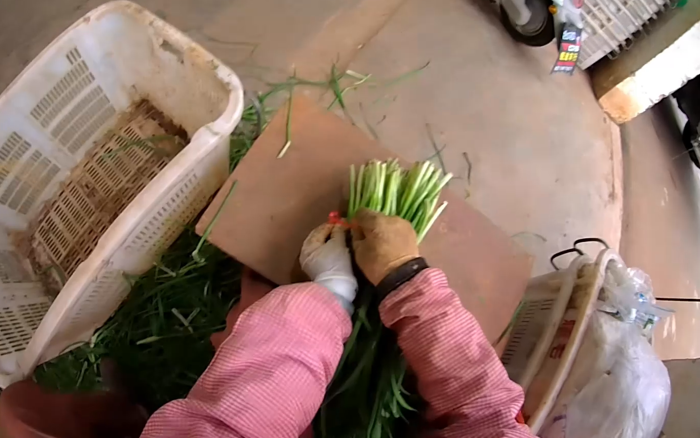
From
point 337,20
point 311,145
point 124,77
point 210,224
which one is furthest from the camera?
point 337,20

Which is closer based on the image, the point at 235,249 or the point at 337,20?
the point at 235,249

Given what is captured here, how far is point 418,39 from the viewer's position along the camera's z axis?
1.060m

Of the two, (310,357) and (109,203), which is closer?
(310,357)

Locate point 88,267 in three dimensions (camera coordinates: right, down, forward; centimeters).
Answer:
(-35.3, 6.4, 31.5)

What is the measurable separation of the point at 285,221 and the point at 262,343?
0.225 meters

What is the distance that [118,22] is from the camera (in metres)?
0.431

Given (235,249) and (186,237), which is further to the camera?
(186,237)

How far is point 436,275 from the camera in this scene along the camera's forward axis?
1.060 ft

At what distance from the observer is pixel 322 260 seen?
14.74 inches

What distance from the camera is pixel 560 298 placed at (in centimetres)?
54.2

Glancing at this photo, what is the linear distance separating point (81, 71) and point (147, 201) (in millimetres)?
481

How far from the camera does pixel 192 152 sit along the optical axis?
1.283ft

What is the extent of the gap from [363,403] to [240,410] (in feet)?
0.669

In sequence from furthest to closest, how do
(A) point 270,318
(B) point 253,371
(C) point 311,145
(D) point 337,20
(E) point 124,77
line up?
(D) point 337,20
(E) point 124,77
(C) point 311,145
(A) point 270,318
(B) point 253,371

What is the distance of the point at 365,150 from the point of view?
0.547 metres

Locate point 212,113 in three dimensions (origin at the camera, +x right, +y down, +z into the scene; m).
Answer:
(-0.267, -0.212, 0.555)

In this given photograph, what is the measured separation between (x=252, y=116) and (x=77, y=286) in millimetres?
619

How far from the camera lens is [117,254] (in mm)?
396

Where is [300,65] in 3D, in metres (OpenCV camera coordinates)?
(-0.143, -0.484, 0.898)

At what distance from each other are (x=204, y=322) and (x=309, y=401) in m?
0.394

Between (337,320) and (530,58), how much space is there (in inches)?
69.43

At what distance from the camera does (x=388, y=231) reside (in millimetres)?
338
